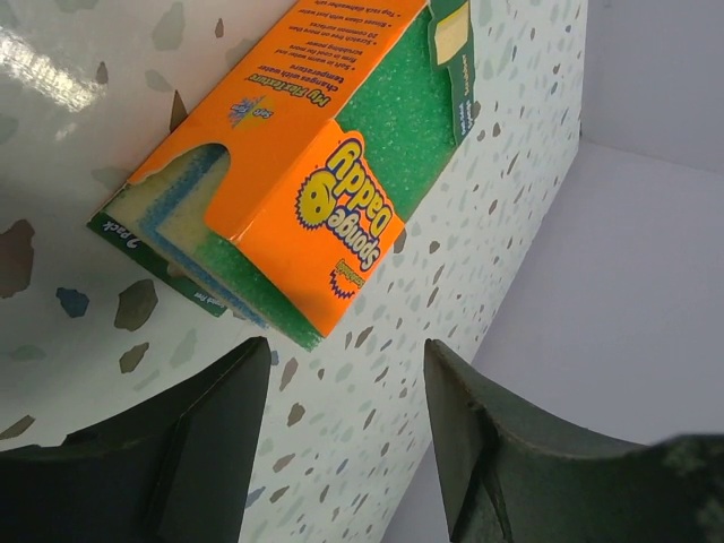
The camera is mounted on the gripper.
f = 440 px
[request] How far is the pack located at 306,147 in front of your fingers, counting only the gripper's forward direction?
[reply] I'd say 0.8 inches.
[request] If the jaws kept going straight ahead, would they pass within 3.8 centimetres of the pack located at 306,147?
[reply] no
